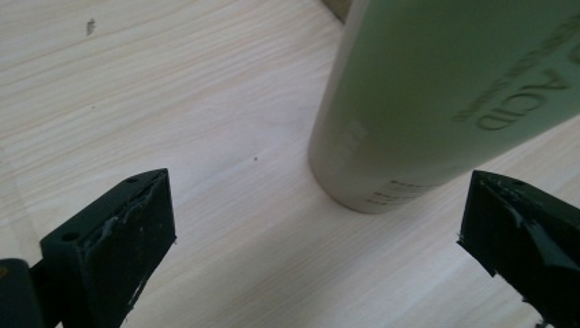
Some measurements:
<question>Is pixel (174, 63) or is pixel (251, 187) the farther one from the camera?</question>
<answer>Pixel (174, 63).</answer>
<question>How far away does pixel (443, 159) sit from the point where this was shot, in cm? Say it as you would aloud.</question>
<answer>Ten centimetres.</answer>
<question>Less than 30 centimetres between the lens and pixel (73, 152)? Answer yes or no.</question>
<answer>Yes.</answer>
